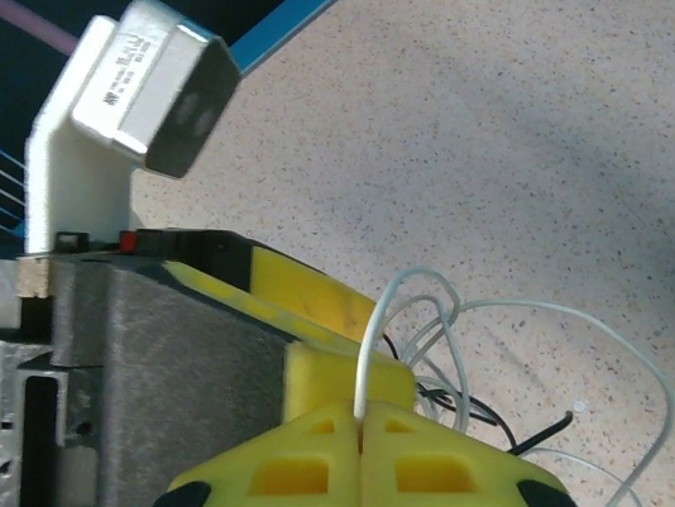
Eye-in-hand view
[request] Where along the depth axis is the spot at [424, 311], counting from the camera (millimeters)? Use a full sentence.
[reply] The z-distance from the camera to the spot at [424, 311] is 373 millimeters.
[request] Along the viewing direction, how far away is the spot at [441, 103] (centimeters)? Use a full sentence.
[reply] The spot at [441, 103] is at a depth of 44.8 centimeters.
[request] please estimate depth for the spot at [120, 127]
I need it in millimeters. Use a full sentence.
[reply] The camera is separated from the spot at [120, 127] by 133 millimeters.
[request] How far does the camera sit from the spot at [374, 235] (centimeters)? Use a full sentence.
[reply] In camera coordinates, the spot at [374, 235] has a depth of 41.4 centimeters.
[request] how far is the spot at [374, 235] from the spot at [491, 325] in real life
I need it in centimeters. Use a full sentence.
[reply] The 3D distance between the spot at [491, 325] and the spot at [374, 235] comes to 12.0 centimeters.
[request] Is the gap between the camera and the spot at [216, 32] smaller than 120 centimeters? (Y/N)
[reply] Y
